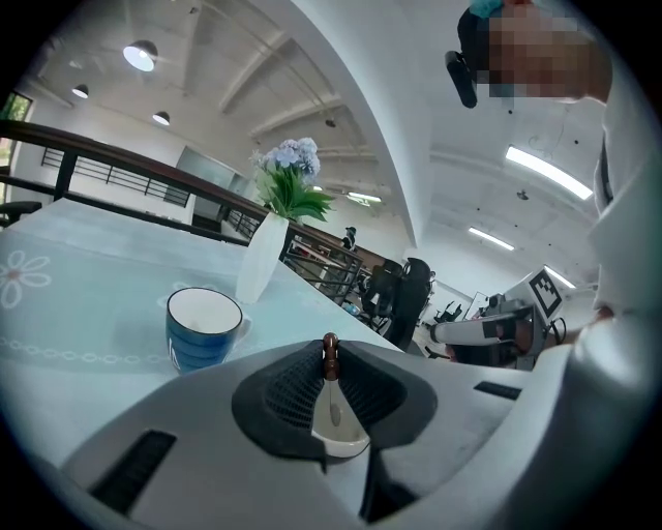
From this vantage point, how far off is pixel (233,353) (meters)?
Approximately 0.194 m.

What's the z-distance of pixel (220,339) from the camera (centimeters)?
Its depth is about 11.7 cm.

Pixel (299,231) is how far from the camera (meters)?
The depth is 1.097 m.

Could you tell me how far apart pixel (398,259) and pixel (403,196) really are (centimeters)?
Roughly 307.7 cm.

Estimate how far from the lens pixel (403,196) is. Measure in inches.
Looks like 86.5 in.

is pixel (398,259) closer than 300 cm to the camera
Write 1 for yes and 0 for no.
0

